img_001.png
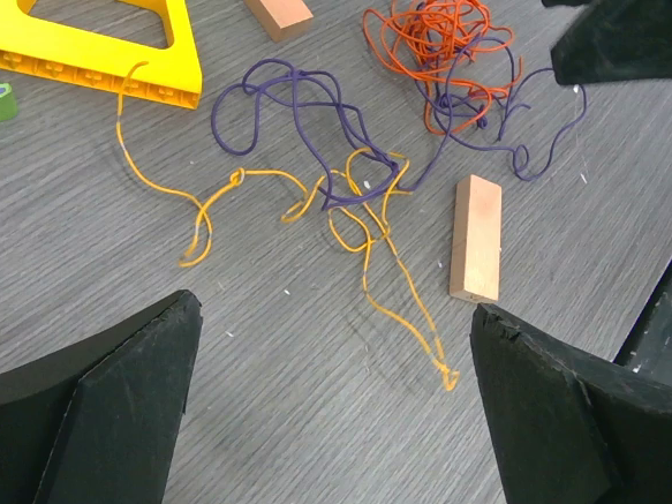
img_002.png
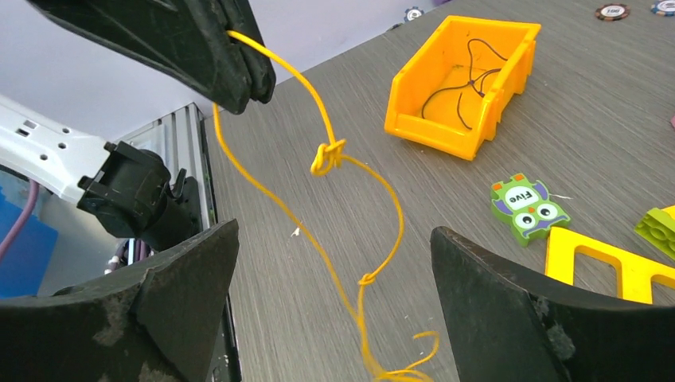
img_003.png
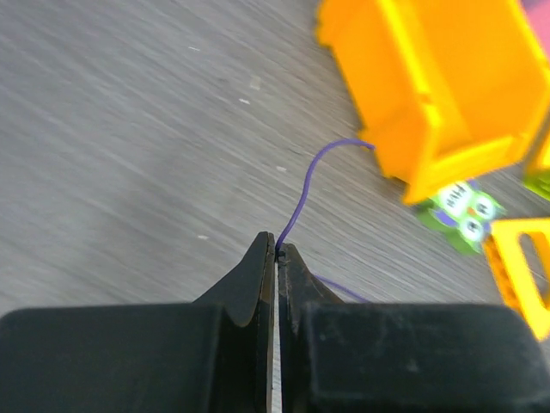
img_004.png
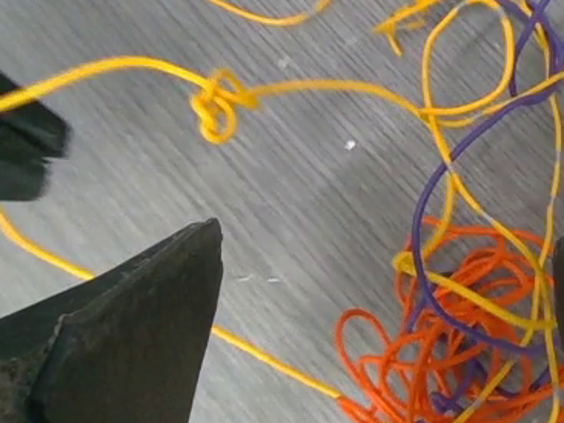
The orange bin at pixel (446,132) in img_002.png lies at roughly 39 cm from the camera.
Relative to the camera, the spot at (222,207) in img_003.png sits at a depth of 25 cm.
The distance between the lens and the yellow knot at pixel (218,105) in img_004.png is 22 cm.
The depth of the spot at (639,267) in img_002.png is 28 cm.
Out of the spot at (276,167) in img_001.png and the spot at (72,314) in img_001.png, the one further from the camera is the spot at (276,167) in img_001.png.
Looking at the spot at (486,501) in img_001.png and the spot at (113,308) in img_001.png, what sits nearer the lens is the spot at (113,308) in img_001.png.
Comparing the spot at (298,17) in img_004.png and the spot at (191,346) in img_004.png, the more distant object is the spot at (298,17) in img_004.png.
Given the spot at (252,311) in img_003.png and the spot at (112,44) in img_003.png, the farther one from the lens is the spot at (112,44) in img_003.png.
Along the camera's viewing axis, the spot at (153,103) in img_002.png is 65 cm out.
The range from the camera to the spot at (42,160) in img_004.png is 16 cm.
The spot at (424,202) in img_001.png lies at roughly 30 cm from the camera.
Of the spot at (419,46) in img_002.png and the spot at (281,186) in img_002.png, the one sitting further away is the spot at (419,46) in img_002.png.
